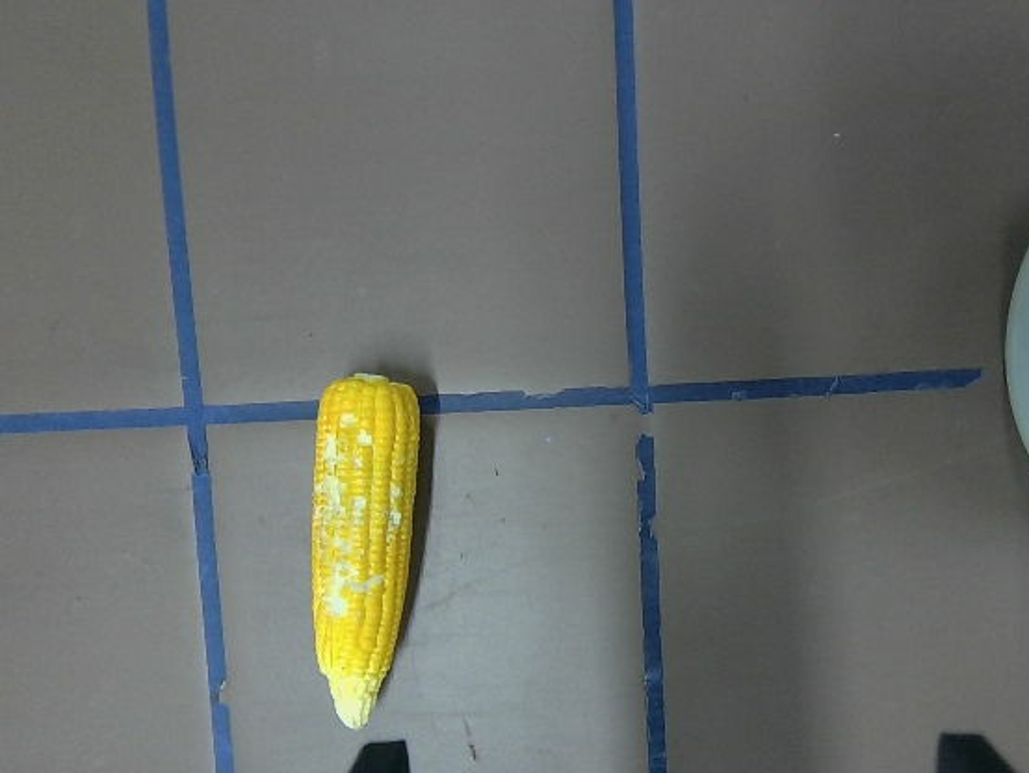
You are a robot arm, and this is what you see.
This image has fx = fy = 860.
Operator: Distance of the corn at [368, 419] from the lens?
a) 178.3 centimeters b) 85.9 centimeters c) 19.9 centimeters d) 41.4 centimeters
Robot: d)
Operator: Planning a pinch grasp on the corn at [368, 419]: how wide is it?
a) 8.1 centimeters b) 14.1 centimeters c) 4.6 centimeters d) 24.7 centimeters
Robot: c)
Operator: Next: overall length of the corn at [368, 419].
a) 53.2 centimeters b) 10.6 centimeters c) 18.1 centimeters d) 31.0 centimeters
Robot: c)
